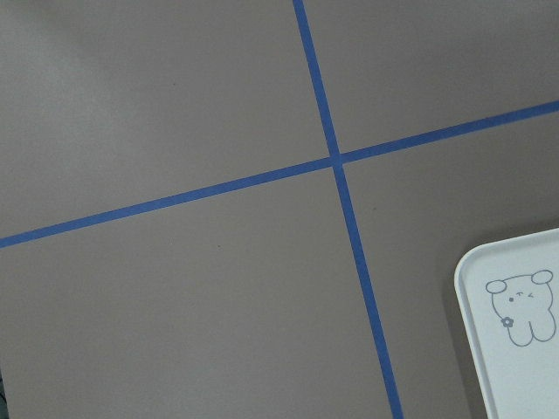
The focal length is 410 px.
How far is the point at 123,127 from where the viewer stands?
427mm

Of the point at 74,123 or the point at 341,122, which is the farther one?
the point at 74,123

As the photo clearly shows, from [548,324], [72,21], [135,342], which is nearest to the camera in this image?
[548,324]

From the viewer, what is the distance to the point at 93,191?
427 mm

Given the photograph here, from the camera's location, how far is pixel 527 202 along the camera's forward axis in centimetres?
37.6

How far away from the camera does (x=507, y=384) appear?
0.37 metres

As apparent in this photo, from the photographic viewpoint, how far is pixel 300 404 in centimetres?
39.0

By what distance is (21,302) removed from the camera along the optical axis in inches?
16.92

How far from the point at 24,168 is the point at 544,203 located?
525 mm

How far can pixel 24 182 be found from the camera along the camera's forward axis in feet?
1.43

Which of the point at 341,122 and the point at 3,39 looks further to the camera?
the point at 3,39

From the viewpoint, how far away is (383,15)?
0.40 m

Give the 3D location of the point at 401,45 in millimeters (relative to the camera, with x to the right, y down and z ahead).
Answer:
(119, -163, 397)

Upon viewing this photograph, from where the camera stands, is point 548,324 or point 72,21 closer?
point 548,324

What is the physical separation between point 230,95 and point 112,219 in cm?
17.7

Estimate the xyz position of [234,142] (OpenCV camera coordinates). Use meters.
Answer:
(-0.046, -0.070, 0.412)

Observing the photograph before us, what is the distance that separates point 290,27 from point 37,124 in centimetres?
28.9

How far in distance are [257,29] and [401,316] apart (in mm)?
319

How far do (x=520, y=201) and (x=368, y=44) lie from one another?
0.684 ft

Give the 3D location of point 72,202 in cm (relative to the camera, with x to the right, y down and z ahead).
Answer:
(-22.0, -1.0, 42.9)

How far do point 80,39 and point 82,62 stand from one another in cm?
2.6

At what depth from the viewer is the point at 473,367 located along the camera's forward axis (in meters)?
0.37

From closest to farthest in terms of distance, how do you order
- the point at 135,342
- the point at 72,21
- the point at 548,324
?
1. the point at 548,324
2. the point at 135,342
3. the point at 72,21
